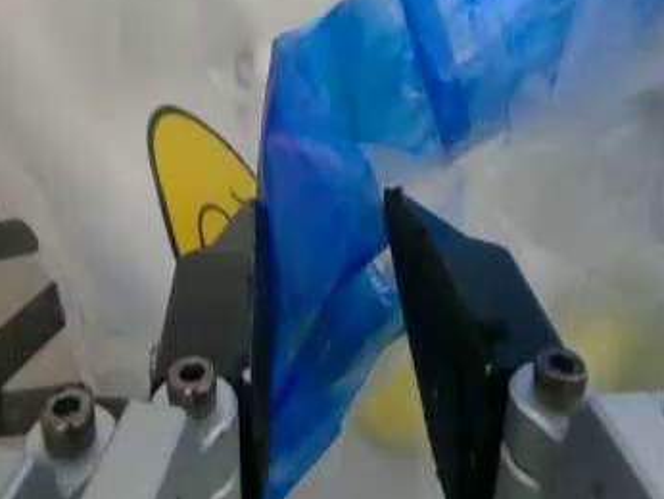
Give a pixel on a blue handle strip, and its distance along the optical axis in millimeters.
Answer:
(317,271), 131 millimeters

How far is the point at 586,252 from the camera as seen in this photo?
9.07 inches

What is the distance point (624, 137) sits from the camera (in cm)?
21.4

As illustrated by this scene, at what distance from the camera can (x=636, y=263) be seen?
0.720 feet

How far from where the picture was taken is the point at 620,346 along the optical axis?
22.8 cm
